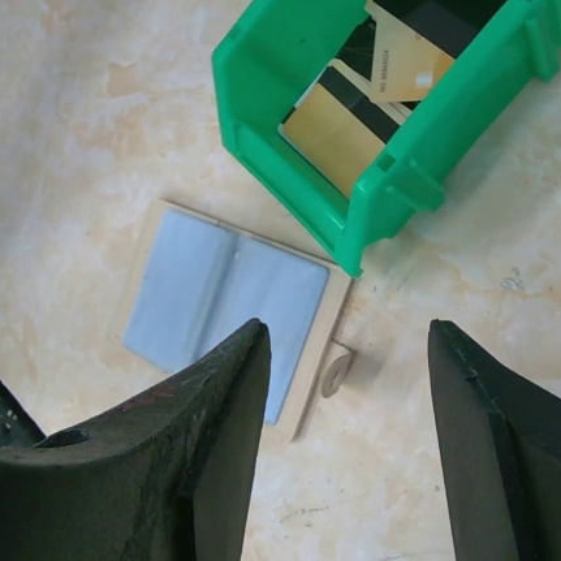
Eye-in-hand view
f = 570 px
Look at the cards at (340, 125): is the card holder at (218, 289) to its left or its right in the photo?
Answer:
Left.
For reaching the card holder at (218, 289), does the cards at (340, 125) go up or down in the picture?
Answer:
Down.
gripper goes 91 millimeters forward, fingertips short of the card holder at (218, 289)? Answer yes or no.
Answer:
Yes.
